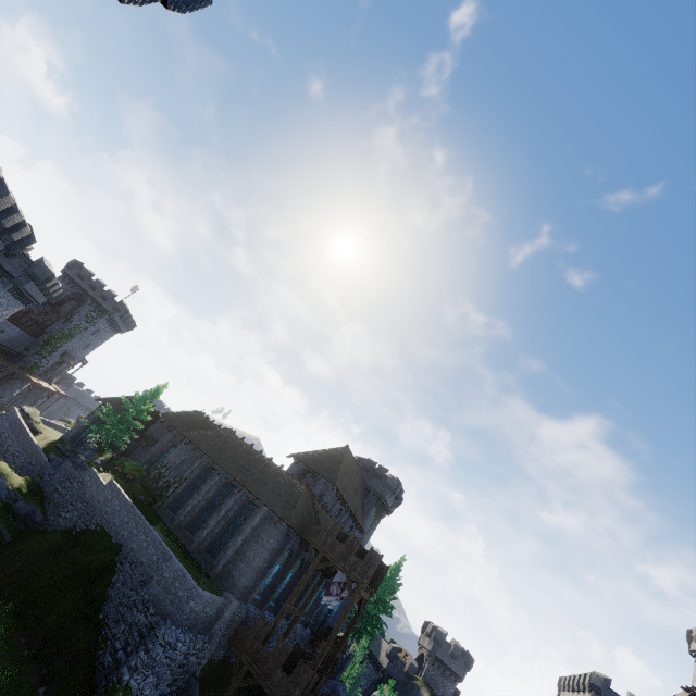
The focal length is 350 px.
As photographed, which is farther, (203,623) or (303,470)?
(303,470)

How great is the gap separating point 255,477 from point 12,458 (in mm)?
22664

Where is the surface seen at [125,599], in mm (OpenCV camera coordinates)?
(-13700, 15509, 21438)

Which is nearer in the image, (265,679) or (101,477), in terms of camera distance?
(265,679)

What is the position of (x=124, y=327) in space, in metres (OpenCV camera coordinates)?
(-43.47, -3.91, 67.69)

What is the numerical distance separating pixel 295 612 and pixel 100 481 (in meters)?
18.8

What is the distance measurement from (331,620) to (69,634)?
29472 millimetres

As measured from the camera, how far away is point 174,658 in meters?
19.1

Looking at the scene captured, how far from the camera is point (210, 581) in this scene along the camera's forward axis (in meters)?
24.5

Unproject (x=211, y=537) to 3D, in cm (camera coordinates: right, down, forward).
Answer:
(-1086, 1510, 2769)

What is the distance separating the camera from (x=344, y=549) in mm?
26766

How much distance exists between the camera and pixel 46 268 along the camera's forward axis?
34375 millimetres

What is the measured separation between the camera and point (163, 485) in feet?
106

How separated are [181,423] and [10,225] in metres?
25.2

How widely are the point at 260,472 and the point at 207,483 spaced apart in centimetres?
475

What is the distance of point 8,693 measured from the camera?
1558cm

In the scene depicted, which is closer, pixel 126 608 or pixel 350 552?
pixel 126 608

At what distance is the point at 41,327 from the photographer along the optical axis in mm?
55781

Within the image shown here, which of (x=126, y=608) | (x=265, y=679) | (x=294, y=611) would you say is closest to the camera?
(x=126, y=608)

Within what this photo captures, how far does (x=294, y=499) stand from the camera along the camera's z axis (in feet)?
95.4

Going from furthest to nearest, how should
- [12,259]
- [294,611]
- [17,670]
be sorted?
[12,259] > [294,611] > [17,670]

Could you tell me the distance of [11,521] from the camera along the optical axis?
81.5ft

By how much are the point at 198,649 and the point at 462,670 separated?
168ft
